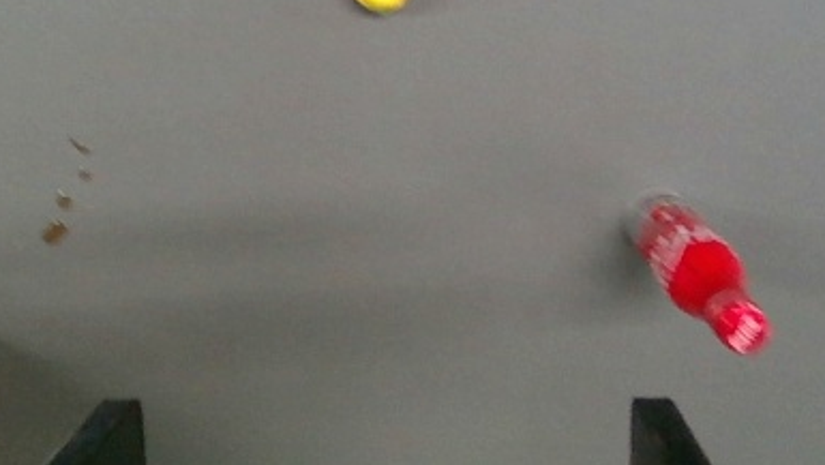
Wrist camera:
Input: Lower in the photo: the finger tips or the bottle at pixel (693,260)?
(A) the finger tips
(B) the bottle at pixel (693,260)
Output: (A) the finger tips
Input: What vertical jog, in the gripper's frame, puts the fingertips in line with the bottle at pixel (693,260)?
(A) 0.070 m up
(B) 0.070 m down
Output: (B) 0.070 m down
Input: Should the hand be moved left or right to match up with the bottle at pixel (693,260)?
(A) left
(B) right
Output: (B) right
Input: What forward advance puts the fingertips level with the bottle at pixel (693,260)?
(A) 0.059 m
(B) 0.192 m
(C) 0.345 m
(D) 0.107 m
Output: (C) 0.345 m
